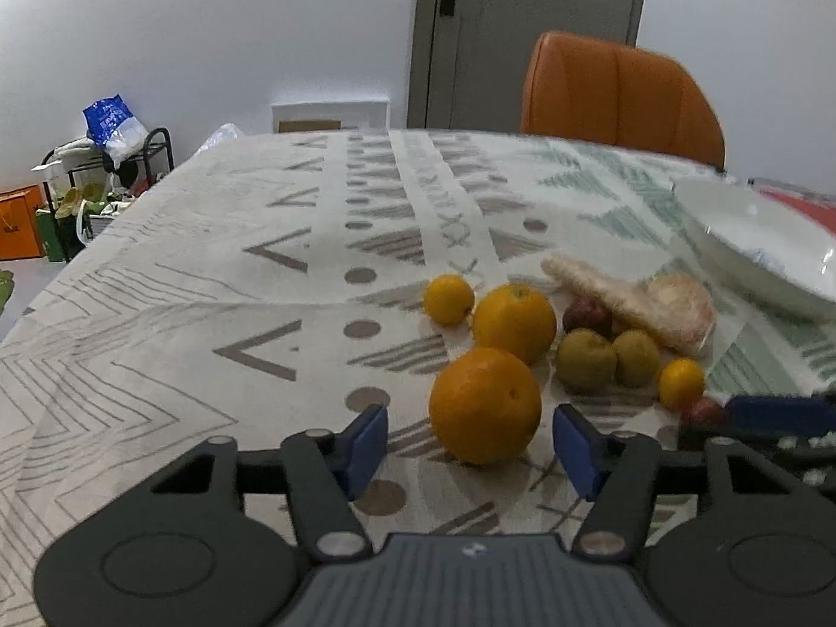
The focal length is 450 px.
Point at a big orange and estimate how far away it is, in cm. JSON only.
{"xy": [484, 398], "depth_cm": 14.6}
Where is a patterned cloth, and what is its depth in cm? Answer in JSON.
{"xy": [252, 303], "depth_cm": 21.8}
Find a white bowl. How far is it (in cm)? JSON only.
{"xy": [778, 255], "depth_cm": 34.6}
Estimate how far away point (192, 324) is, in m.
0.197
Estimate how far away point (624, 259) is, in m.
0.299
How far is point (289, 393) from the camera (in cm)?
17.5
